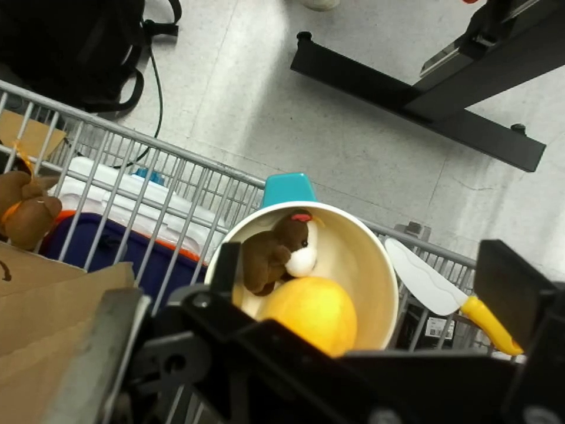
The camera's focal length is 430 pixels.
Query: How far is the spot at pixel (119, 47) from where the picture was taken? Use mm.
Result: around 907mm
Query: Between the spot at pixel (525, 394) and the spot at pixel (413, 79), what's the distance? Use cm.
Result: around 106.9cm
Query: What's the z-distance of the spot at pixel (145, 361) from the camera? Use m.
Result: around 0.102m
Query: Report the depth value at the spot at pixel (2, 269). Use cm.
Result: around 27.1cm
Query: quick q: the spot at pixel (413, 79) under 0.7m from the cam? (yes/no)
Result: no
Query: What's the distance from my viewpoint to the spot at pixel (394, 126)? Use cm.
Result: around 105.2cm
